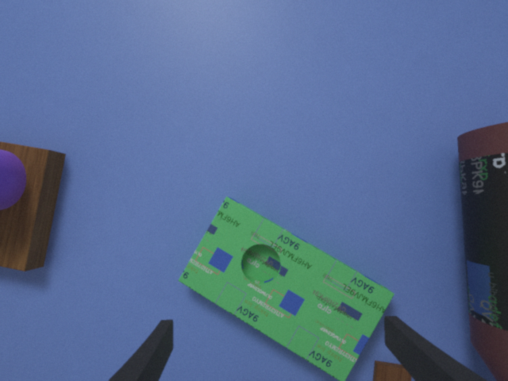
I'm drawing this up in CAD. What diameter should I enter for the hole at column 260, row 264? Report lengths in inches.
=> 1
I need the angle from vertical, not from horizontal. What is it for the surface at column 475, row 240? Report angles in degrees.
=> 5
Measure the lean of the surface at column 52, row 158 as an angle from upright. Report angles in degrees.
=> 0
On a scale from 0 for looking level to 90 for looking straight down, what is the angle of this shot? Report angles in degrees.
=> 85
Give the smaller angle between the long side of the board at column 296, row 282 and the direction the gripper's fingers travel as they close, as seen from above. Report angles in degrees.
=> 31
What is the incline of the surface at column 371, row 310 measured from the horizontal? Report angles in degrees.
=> 0
